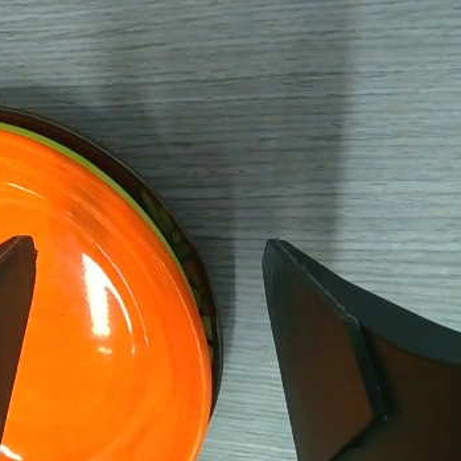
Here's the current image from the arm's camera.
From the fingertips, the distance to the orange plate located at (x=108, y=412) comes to 65mm.
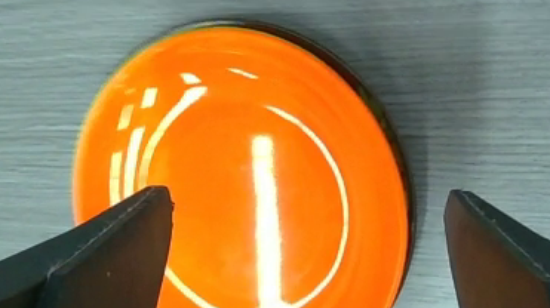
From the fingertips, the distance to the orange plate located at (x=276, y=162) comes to 95mm.
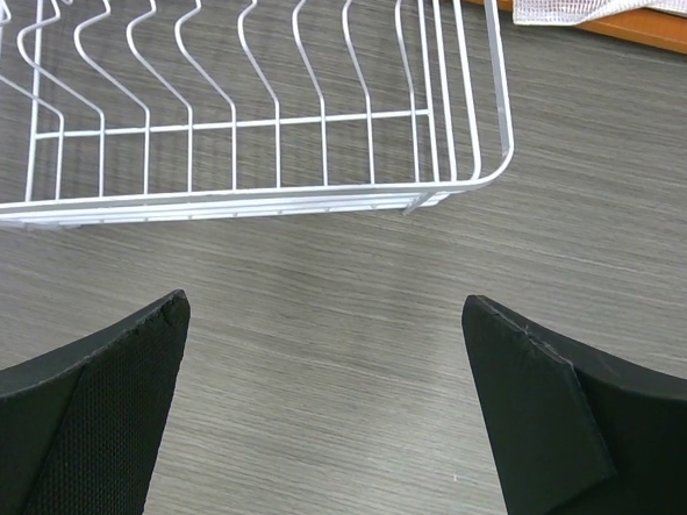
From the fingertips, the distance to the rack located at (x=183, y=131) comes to 235mm.
